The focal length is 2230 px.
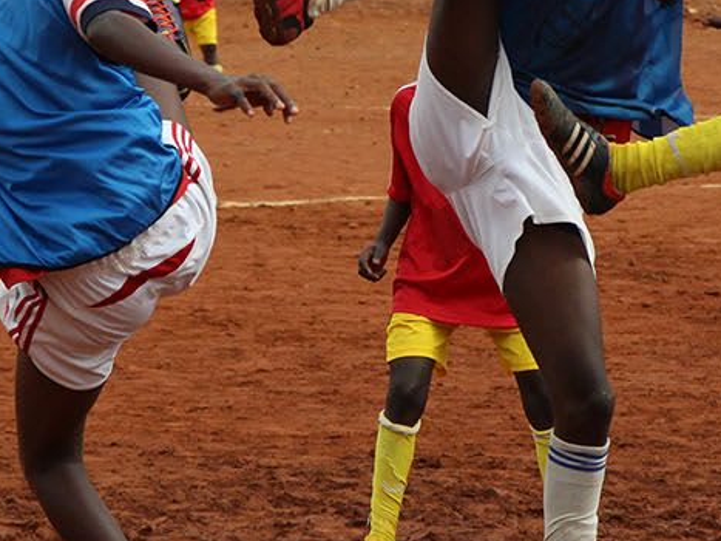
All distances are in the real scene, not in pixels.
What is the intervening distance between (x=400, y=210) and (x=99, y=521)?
198cm

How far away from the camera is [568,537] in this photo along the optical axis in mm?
5766

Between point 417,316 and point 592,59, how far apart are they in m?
1.53

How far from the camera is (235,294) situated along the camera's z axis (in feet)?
39.0

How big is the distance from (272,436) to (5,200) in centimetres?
366

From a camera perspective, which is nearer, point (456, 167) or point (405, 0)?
point (456, 167)

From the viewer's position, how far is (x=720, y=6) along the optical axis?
2548 cm

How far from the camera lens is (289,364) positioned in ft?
33.6

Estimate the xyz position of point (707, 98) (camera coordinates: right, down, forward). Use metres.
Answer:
(3.00, -1.49, 19.13)

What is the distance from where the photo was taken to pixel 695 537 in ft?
24.4

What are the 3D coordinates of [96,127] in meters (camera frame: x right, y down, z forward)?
(-0.62, -0.34, 5.28)

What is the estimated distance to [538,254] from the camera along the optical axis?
18.6 feet

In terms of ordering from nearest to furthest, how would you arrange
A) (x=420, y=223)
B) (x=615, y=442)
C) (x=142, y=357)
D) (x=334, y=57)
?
(x=420, y=223) < (x=615, y=442) < (x=142, y=357) < (x=334, y=57)

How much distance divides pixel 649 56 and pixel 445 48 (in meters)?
0.56

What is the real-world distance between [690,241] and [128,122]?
8149mm

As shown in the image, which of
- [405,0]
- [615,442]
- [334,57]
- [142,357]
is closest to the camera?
[615,442]

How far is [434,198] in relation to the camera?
22.8 ft

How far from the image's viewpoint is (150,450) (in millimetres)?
8725

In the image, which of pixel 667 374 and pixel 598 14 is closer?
pixel 598 14

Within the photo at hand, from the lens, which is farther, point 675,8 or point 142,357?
point 142,357

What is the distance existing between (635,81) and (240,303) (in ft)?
19.8

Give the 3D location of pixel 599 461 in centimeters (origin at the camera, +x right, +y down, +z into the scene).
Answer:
(62, 49, 574)

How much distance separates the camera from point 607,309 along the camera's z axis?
11324mm
